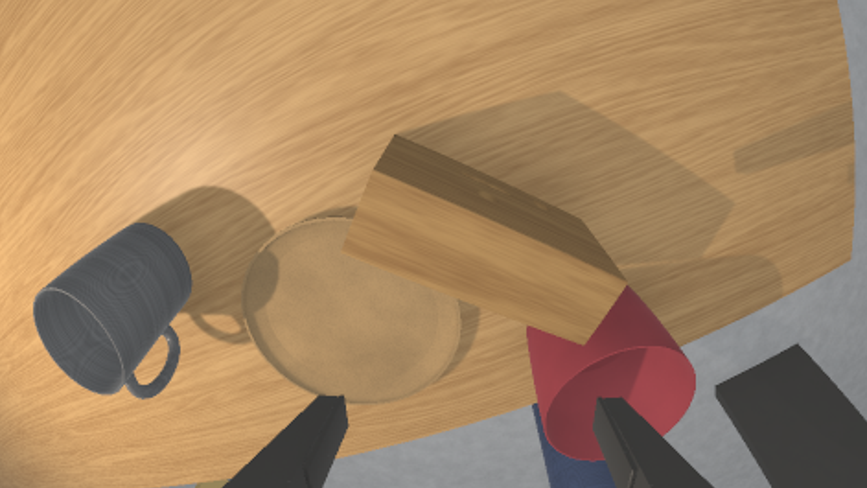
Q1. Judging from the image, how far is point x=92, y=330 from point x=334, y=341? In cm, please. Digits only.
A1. 19.5

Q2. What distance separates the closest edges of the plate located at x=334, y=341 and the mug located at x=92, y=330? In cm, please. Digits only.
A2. 4.9

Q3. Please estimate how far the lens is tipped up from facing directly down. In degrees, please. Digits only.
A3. 25

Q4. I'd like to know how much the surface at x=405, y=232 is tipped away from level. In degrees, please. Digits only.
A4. 0

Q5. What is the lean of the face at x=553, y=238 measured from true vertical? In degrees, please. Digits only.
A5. 1

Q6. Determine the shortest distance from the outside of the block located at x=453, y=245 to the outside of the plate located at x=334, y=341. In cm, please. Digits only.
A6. 1.1

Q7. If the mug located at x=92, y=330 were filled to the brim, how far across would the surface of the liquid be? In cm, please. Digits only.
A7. 8.0

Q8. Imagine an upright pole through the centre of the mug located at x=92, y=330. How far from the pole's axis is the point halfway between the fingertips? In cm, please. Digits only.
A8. 24.5

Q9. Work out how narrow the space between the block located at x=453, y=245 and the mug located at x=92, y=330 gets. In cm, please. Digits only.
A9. 15.3

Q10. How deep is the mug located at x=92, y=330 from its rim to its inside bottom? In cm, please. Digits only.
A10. 9.6

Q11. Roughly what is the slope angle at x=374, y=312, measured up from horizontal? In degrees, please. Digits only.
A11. 0

